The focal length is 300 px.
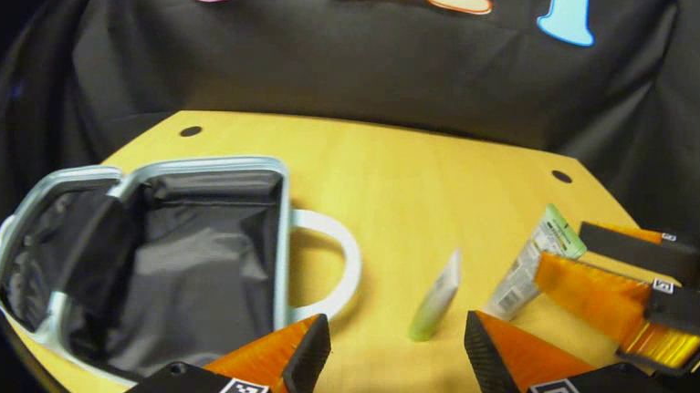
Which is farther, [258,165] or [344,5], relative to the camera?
[344,5]

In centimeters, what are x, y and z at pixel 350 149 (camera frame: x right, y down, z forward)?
(0.0, -10.4, 56.1)

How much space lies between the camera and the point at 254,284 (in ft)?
0.893

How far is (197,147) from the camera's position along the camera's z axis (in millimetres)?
535

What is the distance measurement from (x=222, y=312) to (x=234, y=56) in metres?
0.608

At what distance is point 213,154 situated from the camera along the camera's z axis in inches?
20.17

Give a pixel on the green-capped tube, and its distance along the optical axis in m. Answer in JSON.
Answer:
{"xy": [436, 305], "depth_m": 0.197}

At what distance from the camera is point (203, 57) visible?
22.63 inches

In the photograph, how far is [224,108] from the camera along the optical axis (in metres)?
0.680

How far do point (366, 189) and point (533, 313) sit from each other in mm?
310

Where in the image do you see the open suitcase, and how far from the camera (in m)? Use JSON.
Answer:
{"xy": [181, 251], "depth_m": 0.296}

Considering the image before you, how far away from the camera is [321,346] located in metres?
0.121

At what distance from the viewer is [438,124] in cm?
64.5

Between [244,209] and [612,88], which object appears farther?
[612,88]

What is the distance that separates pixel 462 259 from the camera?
0.335 meters

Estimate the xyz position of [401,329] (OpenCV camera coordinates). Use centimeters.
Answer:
(4.5, 14.8, 25.4)

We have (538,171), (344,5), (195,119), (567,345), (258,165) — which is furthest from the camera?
(195,119)

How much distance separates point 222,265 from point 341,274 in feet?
0.434

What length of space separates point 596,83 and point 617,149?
0.276 m
